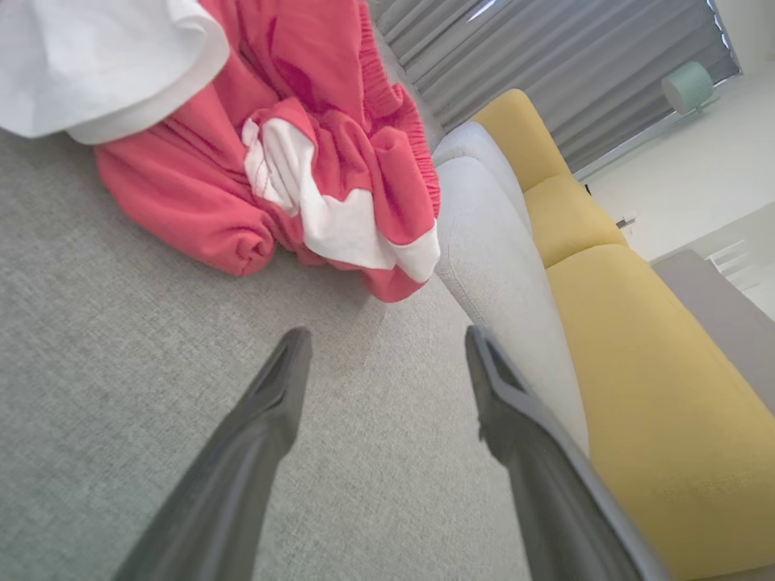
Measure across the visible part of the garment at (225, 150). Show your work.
Actual size ≈ 15.6 cm
Edge pixels: (95, 150), (428, 150)
Size in pixels = 428 - 95 = 333 px
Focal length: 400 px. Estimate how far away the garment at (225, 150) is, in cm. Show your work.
Distance = focal length × actual size / size in pixels = 400 × 15.6 / 333 = 18.7 cm
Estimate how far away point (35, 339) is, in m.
0.12
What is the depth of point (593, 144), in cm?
332.8
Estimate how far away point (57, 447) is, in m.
0.11
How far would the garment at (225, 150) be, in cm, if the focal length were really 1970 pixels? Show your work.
Distance = focal length × actual size / size in pixels = 1970 × 15.6 / 333 = 92.3 cm
